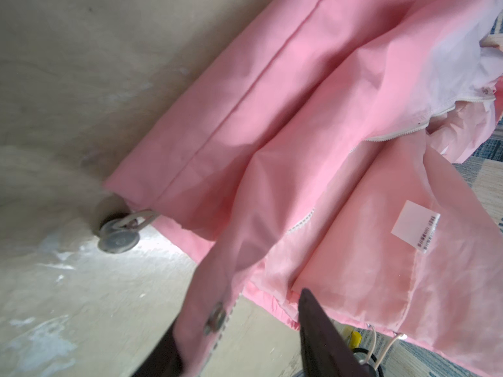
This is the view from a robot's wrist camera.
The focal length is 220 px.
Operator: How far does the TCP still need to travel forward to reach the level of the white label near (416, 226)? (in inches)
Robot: approximately 3.6 inches
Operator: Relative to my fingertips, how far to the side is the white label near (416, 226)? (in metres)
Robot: right 0.149 metres
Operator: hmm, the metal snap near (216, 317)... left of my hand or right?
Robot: left
